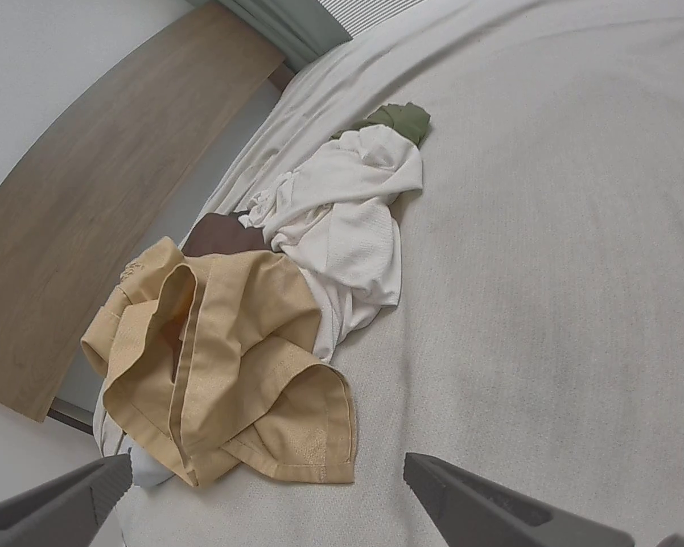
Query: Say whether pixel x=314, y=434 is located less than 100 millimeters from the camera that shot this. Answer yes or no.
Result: no
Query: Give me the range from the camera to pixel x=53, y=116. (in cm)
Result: roughly 51.4 centimeters
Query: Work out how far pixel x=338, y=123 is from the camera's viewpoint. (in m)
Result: roughly 0.486 meters
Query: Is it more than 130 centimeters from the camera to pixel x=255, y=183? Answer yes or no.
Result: no
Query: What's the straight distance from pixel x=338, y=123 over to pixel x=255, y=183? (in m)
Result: roughly 0.203 meters
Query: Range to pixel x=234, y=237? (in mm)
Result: roughly 382 millimeters
